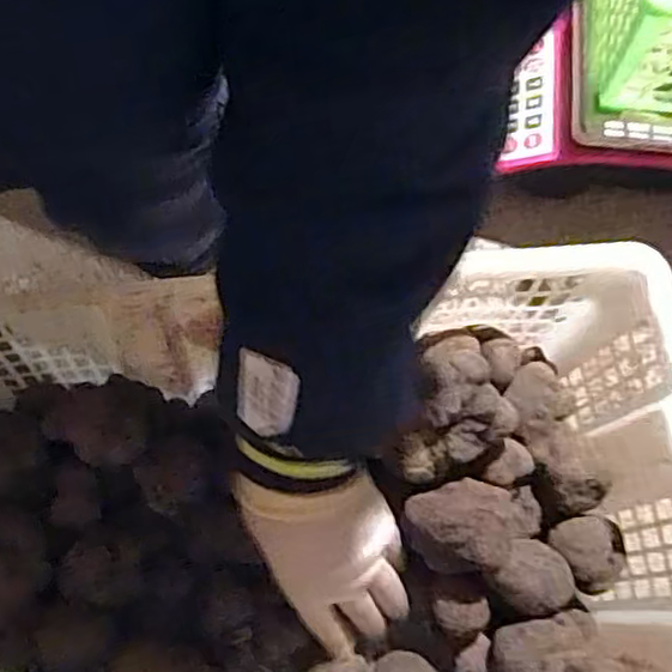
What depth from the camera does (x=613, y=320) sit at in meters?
0.492

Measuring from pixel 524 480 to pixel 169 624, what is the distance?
25.4 cm

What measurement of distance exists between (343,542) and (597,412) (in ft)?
0.676

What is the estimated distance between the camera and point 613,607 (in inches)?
19.07

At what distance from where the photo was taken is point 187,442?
0.510m

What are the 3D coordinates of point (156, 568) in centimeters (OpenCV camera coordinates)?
(-12.8, 16.5, 48.7)

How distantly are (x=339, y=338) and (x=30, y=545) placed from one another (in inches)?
9.90

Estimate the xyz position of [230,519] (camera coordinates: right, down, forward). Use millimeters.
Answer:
(-76, 130, 495)

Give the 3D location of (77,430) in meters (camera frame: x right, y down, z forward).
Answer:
(-0.170, 0.063, 0.451)

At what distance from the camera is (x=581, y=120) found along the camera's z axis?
588 millimetres

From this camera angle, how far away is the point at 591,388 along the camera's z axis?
0.530m

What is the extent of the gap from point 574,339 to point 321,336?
0.792ft

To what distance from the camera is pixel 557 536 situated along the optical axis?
479mm

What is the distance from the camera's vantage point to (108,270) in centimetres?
61.9

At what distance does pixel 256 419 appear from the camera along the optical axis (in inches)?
13.75

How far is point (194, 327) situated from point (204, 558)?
160 mm

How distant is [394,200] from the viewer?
0.325m
